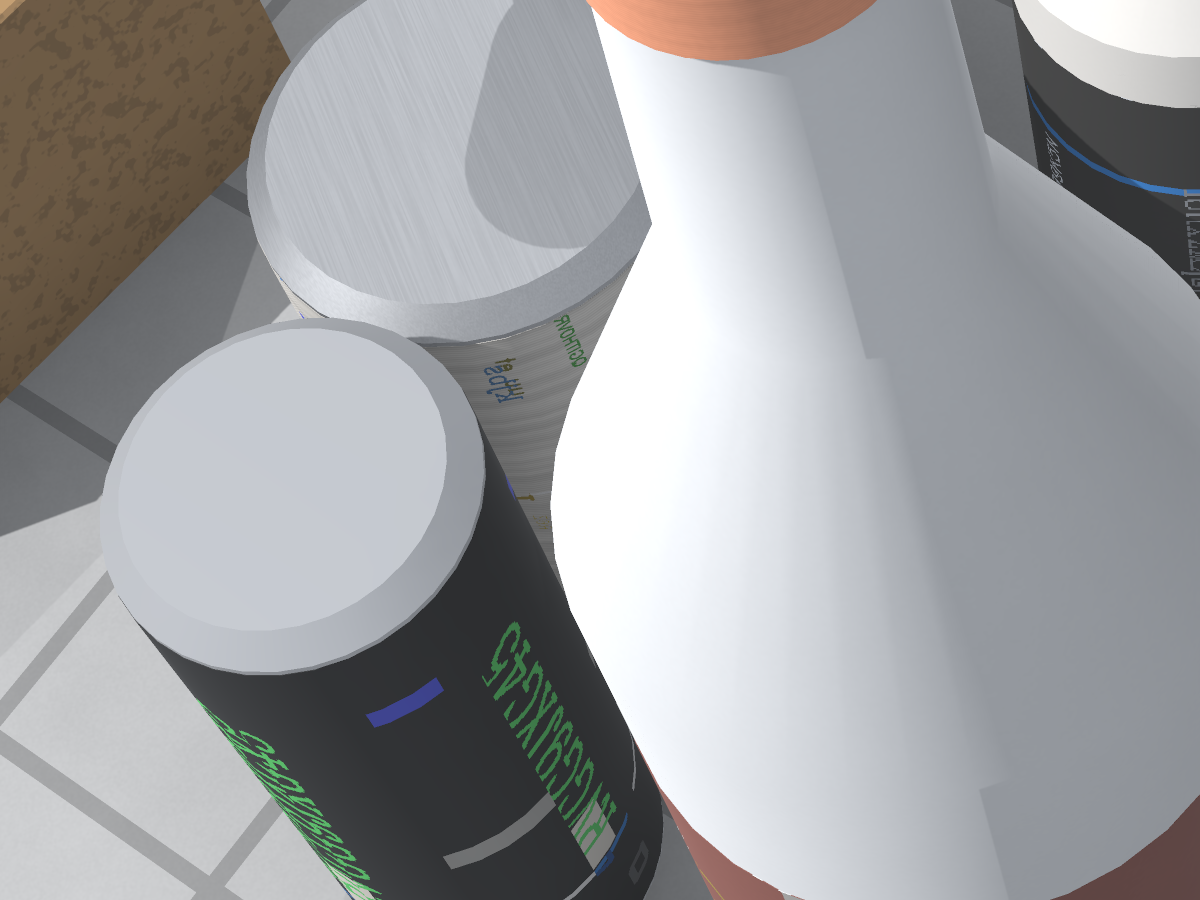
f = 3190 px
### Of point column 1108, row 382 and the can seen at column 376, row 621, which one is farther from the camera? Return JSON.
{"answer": "can seen at column 376, row 621"}

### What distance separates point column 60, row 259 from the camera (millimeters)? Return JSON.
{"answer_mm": 588}

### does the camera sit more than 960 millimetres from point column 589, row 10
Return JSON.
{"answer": false}

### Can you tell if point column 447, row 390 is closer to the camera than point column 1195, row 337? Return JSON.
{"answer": false}

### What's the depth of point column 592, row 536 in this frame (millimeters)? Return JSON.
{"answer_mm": 331}

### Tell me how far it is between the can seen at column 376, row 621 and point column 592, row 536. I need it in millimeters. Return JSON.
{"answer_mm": 84}

